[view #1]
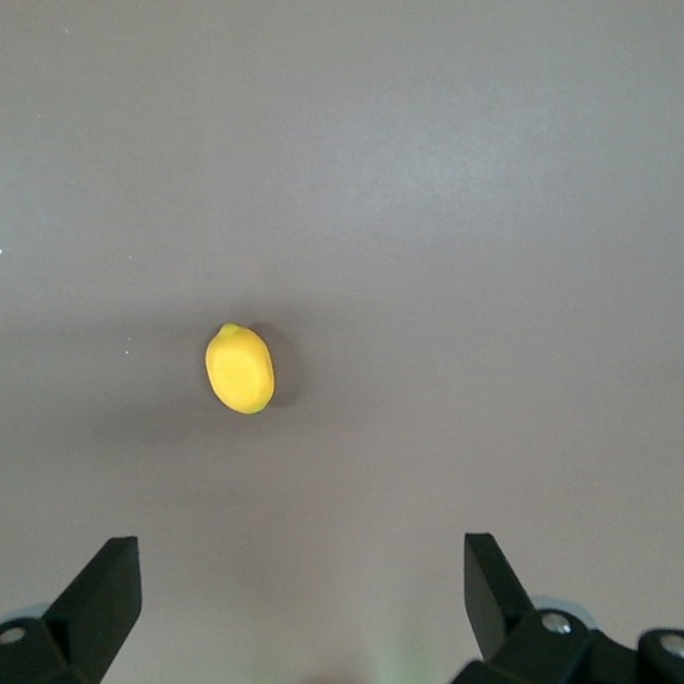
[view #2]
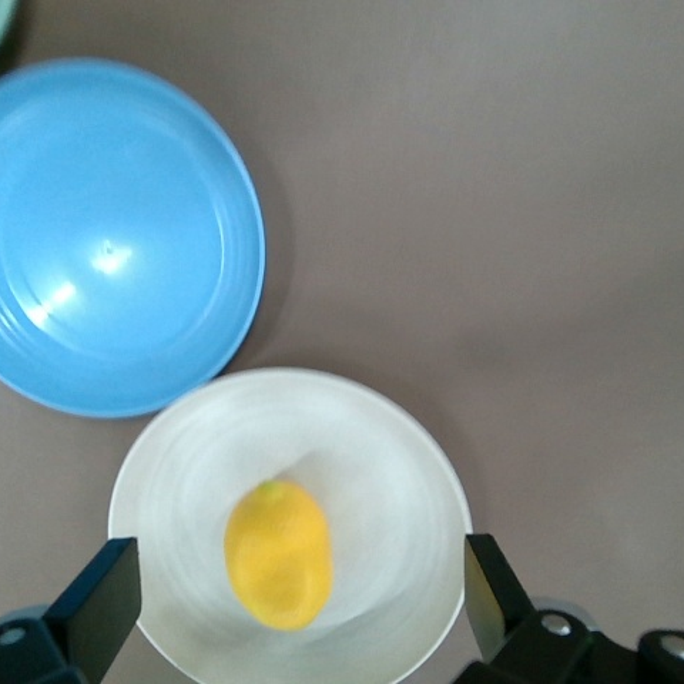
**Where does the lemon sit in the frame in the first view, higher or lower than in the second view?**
higher

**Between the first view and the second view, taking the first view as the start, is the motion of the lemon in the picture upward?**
no

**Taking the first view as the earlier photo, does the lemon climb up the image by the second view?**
no

